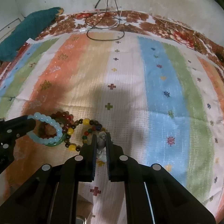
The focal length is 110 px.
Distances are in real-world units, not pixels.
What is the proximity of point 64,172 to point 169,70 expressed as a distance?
0.36 m

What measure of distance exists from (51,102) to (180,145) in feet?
1.02

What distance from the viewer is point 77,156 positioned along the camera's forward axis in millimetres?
75

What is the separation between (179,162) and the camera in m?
0.17

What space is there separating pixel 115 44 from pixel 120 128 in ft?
1.02

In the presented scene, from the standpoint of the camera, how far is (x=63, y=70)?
277 millimetres

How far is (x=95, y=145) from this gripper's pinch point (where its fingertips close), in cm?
3.2

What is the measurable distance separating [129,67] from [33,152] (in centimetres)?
32.3

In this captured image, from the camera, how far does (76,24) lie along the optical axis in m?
0.45

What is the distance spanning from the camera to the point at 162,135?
0.636 ft

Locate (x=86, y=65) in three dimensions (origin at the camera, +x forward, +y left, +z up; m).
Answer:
(0.285, 0.073, 0.139)

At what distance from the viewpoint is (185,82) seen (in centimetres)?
26.7

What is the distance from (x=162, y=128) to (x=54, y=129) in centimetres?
22.5

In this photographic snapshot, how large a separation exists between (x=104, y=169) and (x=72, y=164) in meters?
0.12

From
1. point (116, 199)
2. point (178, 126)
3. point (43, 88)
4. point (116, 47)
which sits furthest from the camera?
point (116, 47)

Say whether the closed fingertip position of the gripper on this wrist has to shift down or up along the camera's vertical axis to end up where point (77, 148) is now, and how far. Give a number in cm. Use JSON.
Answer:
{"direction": "down", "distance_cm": 3.1}

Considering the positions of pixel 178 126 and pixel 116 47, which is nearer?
pixel 178 126

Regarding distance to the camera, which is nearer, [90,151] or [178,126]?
[90,151]

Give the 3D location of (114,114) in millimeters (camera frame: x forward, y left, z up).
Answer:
(214, -4, -4)

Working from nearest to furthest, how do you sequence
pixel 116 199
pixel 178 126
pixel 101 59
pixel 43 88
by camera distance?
pixel 116 199 < pixel 178 126 < pixel 43 88 < pixel 101 59

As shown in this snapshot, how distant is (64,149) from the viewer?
0.18 meters

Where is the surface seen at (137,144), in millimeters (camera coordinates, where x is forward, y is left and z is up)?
(186, -48, -59)

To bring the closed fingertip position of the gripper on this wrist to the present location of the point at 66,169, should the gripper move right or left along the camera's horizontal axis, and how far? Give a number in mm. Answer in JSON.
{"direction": "left", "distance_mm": 21}

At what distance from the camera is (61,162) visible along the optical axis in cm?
16.8

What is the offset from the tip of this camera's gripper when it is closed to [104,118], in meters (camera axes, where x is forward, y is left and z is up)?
(0.082, 0.004, 0.024)

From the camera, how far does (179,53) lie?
0.35m

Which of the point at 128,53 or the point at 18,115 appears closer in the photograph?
the point at 18,115
